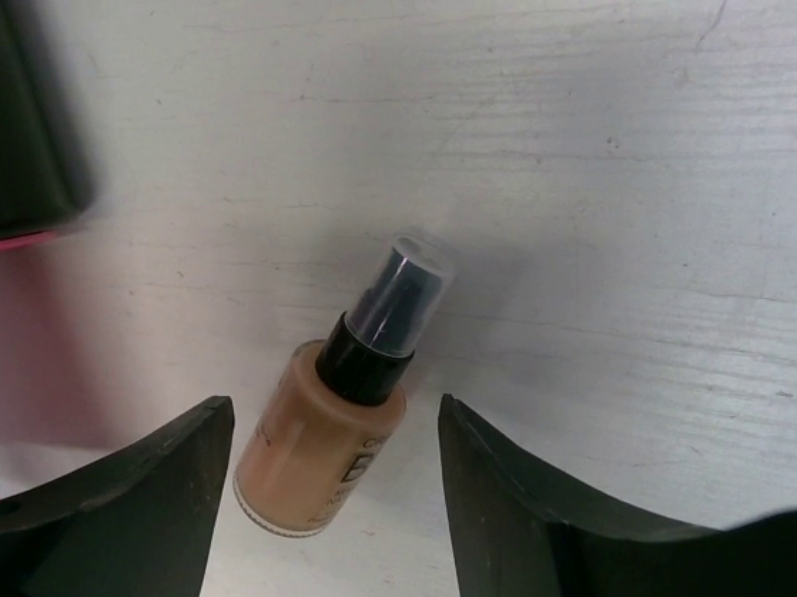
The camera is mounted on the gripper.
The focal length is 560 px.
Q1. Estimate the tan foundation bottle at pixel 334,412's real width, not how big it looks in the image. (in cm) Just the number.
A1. 3.5

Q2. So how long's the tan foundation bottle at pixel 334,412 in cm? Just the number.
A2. 9.5

